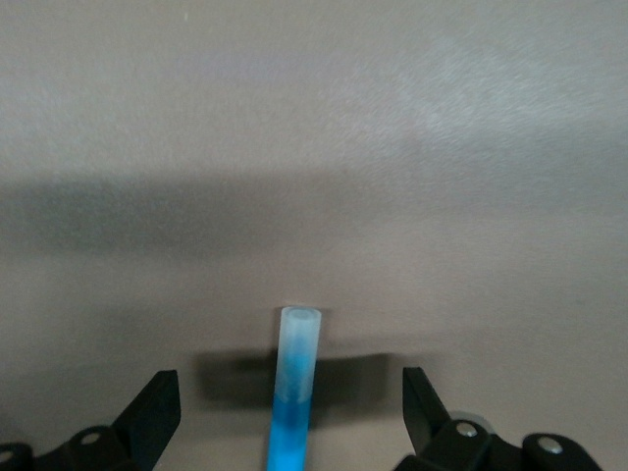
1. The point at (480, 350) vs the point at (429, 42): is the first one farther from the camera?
yep
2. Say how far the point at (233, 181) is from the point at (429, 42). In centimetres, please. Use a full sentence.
distance from the point at (233, 181) to the point at (429, 42) is roughly 8.3 cm
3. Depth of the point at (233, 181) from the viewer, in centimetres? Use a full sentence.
In this image, the depth of the point at (233, 181) is roughly 13.6 cm.
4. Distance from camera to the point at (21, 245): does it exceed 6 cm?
yep
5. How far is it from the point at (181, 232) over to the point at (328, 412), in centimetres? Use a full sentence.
The actual distance between the point at (181, 232) and the point at (328, 412) is close to 9.3 cm.
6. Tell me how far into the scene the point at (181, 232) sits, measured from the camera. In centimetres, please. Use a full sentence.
The picture puts the point at (181, 232) at a depth of 13.9 cm.
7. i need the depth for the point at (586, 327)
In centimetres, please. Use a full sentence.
Measured from the camera, the point at (586, 327) is 15.1 cm away.
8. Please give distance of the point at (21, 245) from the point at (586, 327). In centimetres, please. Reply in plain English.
Straight-line distance, the point at (21, 245) to the point at (586, 327): 22.0 cm.
